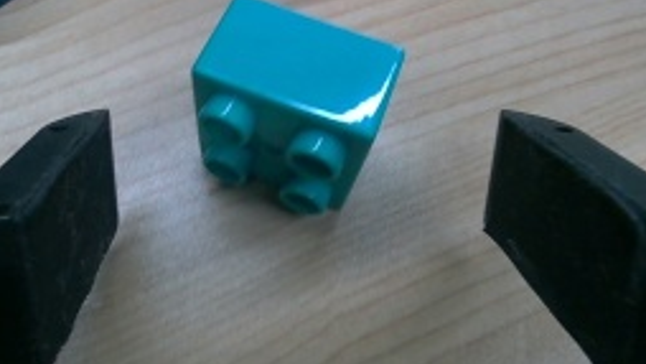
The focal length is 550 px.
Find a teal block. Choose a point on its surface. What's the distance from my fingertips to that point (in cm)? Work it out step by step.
Where the fingertips would meet: pixel (296, 151), depth ≈ 11.4 cm
Teal block: pixel (296, 77), depth ≈ 9.1 cm
Ahead = object depth - fingertip depth = 9.1 - 11.4 = -2.3 cm
Right of the fingertips ≈ -0.2 cm
Down from the fingertips ≈ -1.4 cm
Total distance = sqrt(ahead^2 + right^2 + down^2) = sqrt((-2.3)^2 + (-0.2)^2 + (-1.4)^2) = 2.7 cm
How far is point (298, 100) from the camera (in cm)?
8.9
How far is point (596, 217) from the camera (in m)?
0.066
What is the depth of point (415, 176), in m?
0.117
